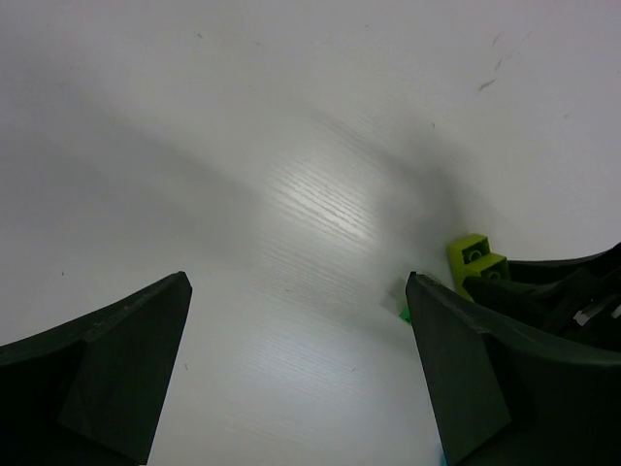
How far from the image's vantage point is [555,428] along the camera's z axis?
0.204 feet

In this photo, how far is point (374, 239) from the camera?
0.34m

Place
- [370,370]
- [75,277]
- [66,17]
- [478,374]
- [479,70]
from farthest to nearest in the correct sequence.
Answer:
[370,370]
[479,70]
[75,277]
[66,17]
[478,374]

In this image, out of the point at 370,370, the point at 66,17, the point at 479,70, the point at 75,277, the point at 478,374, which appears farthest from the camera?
the point at 370,370

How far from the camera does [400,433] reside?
393mm

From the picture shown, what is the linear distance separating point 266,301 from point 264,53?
0.655 ft

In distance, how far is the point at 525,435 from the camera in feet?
0.23

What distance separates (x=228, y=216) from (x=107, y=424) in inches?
8.82

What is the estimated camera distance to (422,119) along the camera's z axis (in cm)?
33.2

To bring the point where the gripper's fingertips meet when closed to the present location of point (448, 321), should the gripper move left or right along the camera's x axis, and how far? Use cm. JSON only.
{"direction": "right", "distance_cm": 4.4}

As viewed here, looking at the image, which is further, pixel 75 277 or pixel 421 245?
pixel 421 245

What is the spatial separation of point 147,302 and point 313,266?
226 millimetres

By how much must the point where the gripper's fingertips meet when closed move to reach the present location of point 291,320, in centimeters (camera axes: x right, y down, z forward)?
(-1.3, 5.9, 18.9)

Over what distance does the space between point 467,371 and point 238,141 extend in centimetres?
24.9

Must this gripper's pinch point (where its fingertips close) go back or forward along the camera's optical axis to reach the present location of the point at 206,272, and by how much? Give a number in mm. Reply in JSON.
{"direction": "forward", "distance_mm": 161}

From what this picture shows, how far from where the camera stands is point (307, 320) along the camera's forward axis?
34.2 centimetres

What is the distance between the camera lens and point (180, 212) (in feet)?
0.97

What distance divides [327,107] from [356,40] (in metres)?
0.06

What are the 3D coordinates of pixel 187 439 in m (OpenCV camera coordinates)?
(-0.113, 0.183, 0.336)

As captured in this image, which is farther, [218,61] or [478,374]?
[218,61]

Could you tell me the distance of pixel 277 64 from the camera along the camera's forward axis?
0.29 metres

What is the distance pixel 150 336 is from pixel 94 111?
0.22 m

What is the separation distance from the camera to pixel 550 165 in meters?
0.38

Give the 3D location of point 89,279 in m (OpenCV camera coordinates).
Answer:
(-0.172, 0.035, 0.289)

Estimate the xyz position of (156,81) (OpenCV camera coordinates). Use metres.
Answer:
(-0.114, -0.111, 0.274)

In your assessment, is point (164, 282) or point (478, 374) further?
point (164, 282)

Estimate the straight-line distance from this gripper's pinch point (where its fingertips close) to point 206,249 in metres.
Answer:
0.18
